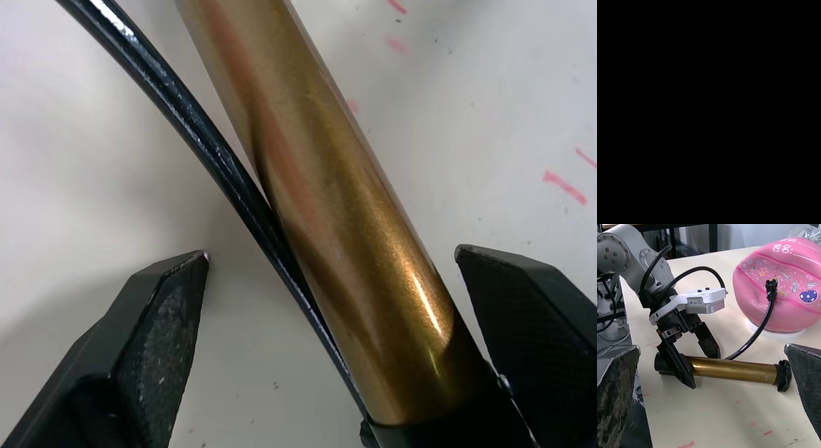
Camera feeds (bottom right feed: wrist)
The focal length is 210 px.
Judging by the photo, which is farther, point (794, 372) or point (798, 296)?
point (798, 296)

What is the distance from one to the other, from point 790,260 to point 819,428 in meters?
0.327

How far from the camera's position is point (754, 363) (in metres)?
0.308

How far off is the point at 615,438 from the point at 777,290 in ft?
1.152

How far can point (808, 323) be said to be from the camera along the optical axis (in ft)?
1.195

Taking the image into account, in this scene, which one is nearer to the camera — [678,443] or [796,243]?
[678,443]

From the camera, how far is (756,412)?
28.7cm

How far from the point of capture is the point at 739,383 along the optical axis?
1.061 feet

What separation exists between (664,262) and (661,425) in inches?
8.90

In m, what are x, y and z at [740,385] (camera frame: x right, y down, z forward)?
(0.047, 0.074, 0.322)

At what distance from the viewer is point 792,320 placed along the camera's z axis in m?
0.355

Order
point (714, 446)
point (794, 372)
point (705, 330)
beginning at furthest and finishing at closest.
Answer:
point (705, 330), point (714, 446), point (794, 372)

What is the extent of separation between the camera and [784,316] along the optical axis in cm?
35.4

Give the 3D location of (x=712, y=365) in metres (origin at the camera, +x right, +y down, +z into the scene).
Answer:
(0.004, 0.042, 0.306)

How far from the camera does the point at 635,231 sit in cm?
29.3

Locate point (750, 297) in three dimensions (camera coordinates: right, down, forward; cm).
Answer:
(7.0, -6.5, 37.1)

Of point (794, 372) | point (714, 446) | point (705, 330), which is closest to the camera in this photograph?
point (794, 372)

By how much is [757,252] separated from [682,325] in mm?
202

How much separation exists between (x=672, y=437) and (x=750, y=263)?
310 mm

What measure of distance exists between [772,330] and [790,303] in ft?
0.213

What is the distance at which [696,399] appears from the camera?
298 mm

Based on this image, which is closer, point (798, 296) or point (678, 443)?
point (678, 443)

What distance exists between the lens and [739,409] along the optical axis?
28.8 cm
